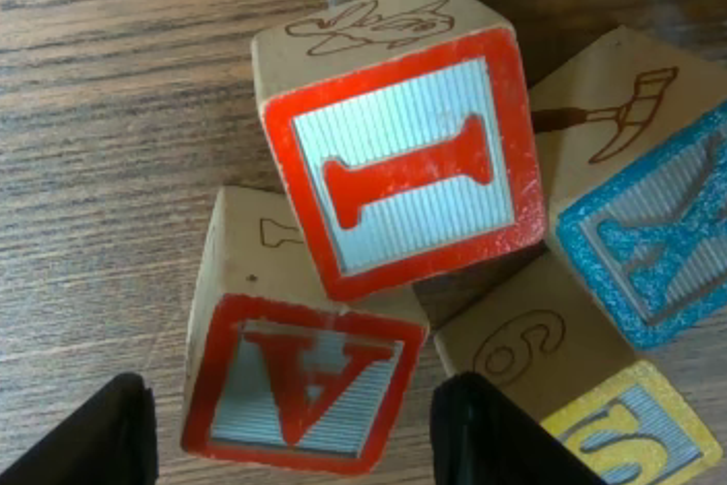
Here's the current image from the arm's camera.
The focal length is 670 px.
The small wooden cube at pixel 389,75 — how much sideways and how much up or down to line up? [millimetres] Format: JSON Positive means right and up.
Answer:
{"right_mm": 10, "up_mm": 49}
